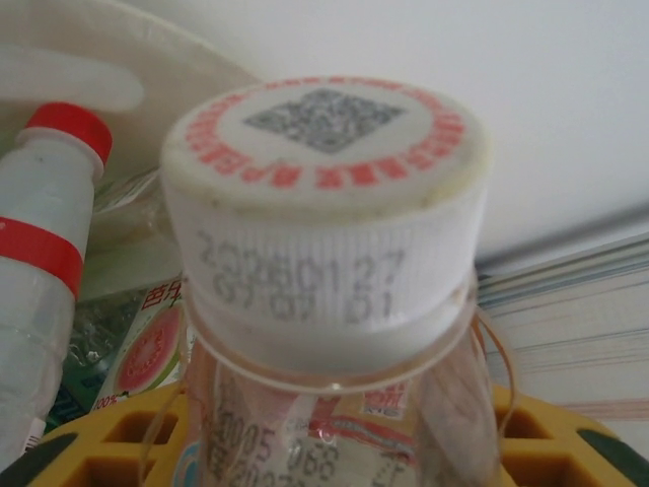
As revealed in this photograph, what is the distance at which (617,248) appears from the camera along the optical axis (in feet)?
2.25

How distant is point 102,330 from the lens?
7.23 inches

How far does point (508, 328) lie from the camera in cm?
81.5

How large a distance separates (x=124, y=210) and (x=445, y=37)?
330mm

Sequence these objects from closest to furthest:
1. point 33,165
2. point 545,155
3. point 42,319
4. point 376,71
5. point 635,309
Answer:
point 42,319
point 33,165
point 376,71
point 545,155
point 635,309

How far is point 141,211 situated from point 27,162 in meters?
0.04

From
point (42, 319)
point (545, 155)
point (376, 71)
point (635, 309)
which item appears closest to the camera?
point (42, 319)

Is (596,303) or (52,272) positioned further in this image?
(596,303)

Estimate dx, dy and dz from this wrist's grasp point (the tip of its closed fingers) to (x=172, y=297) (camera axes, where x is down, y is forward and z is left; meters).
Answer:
(-0.008, 0.088, 0.069)

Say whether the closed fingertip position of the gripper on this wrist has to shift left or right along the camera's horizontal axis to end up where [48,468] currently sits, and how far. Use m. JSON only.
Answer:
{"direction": "left", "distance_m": 0.040}

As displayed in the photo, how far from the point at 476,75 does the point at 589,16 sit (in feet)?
0.33

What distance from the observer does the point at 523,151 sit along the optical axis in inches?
20.87

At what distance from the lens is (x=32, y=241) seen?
121 millimetres

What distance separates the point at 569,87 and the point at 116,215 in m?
0.47

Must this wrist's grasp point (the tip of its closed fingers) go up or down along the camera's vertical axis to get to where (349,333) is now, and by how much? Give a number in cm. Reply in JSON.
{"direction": "up", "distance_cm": 2.2}

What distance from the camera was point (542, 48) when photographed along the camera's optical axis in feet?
1.24

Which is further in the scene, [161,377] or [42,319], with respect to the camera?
[161,377]

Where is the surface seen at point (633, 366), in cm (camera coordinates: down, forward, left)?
(20.8, 64.6, -51.7)

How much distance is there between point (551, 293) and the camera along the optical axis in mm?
766

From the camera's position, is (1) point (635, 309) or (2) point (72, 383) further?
(1) point (635, 309)

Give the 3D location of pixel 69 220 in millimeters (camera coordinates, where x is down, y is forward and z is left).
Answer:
(-7, 136, 87)

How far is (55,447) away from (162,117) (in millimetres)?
149

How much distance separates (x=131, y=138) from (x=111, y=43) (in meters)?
0.05

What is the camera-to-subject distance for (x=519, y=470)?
58 mm

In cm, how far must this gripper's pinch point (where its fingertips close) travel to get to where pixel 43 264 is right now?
9.4

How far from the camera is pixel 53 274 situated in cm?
12.3

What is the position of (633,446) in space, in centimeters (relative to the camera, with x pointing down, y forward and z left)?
(32.7, 62.4, -49.8)
